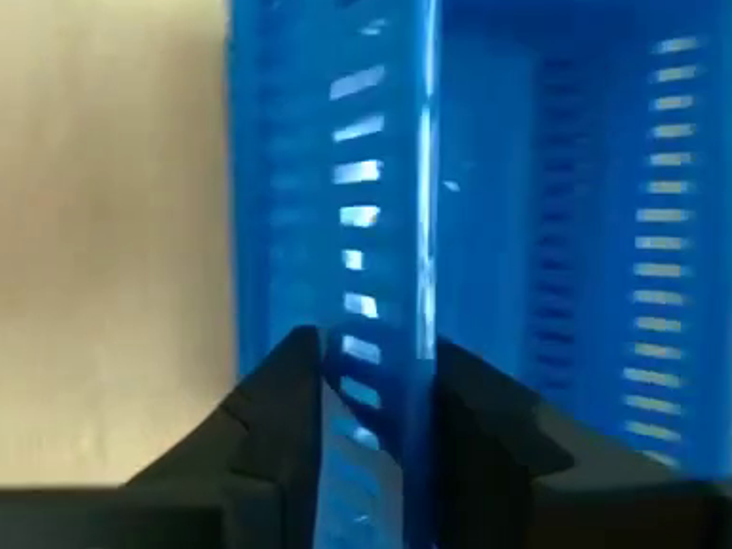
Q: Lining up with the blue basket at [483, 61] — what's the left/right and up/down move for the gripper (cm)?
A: Right 4.6 centimeters, then up 4.6 centimeters
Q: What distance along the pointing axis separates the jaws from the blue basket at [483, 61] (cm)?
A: 10.3 centimeters
